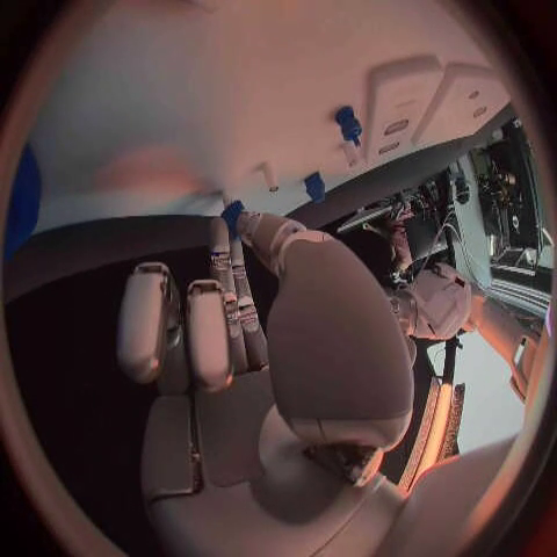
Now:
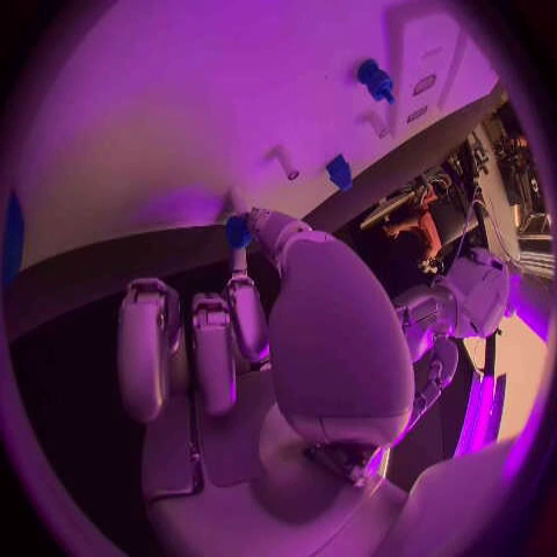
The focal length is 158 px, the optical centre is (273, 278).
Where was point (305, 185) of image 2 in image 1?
[284, 193]
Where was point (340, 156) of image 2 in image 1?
[317, 173]
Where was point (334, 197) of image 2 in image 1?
[306, 207]
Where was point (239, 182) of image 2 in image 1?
[227, 184]
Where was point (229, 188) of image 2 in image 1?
[218, 188]
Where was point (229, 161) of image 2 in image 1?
[222, 168]
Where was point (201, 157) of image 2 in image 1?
[201, 162]
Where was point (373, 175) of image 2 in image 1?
[346, 191]
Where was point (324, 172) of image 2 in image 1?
[301, 184]
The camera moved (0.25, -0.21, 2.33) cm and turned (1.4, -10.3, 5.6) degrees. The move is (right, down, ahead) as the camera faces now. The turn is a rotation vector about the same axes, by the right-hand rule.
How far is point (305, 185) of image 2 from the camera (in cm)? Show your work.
In image 1: (284, 193)
Lens distortion: too large to triangulate
Depth by eye ≈ 14.9 cm
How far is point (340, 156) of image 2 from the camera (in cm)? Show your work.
In image 1: (317, 173)
Lens distortion: too large to triangulate
Depth by eye ≈ 12.1 cm
